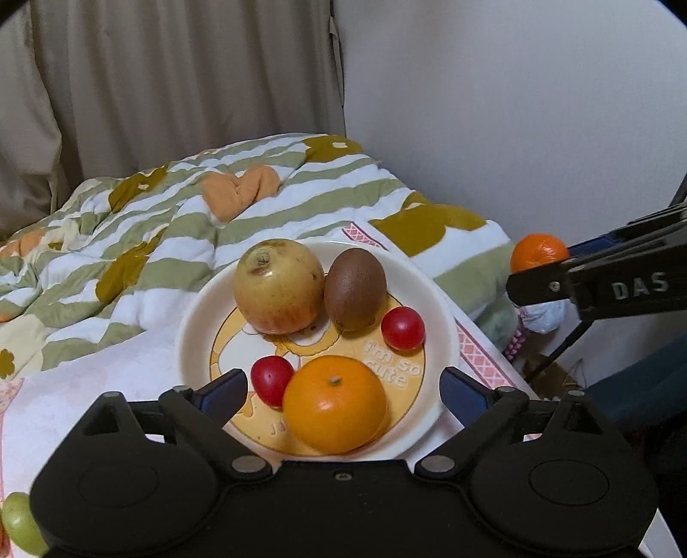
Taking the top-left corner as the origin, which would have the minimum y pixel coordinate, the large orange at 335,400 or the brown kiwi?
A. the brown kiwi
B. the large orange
A.
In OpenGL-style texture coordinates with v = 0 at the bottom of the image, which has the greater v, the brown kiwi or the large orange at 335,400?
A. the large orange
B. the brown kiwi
B.
